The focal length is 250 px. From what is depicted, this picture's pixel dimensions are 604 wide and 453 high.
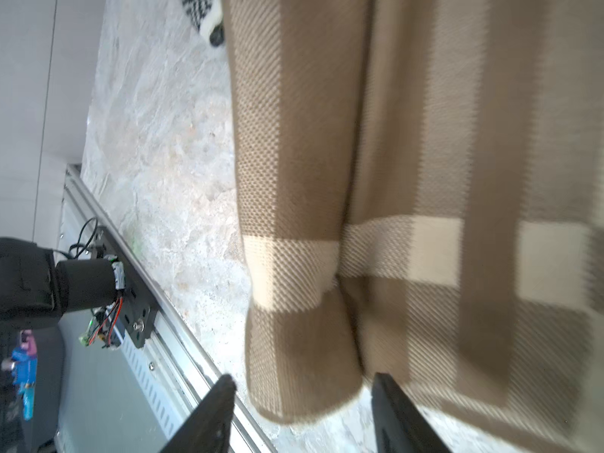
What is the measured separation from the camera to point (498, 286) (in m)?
0.12

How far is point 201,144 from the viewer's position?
0.902 ft

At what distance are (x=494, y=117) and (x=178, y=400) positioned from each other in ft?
1.21

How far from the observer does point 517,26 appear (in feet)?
0.37

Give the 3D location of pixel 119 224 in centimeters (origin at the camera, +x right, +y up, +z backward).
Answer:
(-27.9, 0.2, -39.3)

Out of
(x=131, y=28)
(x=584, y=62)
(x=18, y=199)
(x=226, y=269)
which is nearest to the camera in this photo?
(x=584, y=62)

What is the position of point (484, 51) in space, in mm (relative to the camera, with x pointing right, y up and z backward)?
(84, 74, -119)

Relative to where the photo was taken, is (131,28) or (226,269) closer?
(226,269)

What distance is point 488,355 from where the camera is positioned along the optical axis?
116 millimetres

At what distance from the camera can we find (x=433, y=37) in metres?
0.13

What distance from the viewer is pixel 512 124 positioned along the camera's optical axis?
0.11 meters

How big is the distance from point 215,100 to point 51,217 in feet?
1.77

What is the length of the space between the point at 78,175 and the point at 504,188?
2.193 feet

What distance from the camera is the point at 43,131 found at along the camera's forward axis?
0.49 metres

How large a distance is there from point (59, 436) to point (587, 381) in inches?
35.62

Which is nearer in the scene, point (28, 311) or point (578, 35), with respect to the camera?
point (578, 35)

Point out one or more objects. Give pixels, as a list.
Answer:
- roll (301,353)

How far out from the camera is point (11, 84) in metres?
0.44
